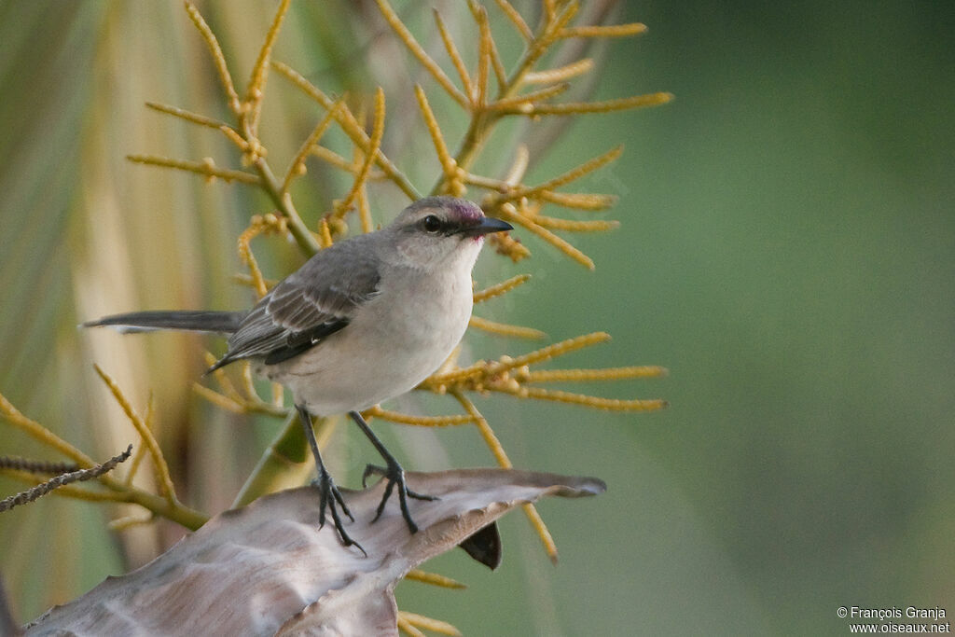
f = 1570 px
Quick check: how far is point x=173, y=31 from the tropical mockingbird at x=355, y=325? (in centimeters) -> 15.0
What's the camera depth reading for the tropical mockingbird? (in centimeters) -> 68.1
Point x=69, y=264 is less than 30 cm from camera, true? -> no
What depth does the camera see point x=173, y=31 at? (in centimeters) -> 68.1
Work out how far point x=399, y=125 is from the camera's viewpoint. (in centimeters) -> 72.8
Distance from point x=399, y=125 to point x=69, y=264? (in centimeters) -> 16.8
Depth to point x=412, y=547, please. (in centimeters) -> 56.1
